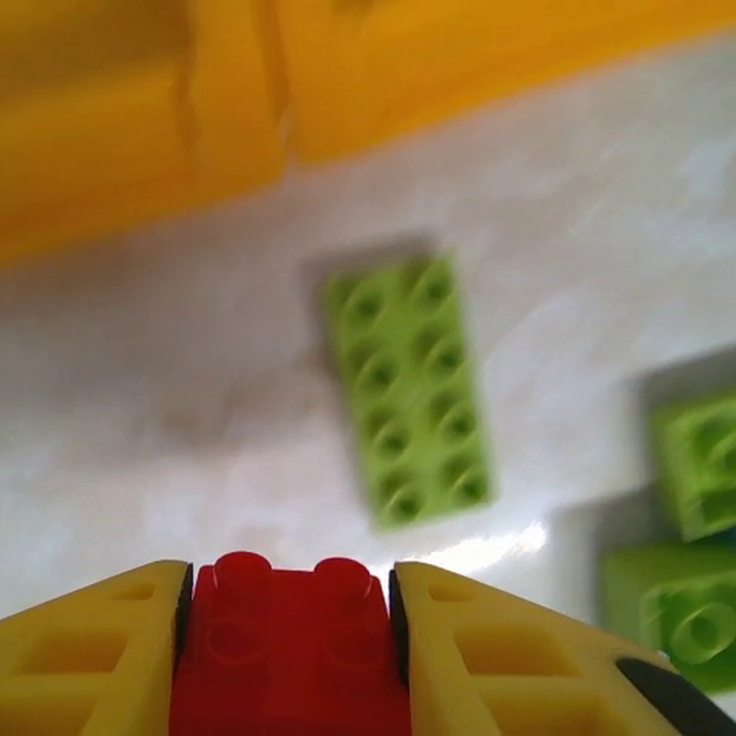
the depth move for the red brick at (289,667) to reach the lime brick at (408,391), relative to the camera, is farther
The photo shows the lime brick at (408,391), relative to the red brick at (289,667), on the right.
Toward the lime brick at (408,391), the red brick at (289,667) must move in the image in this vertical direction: up.
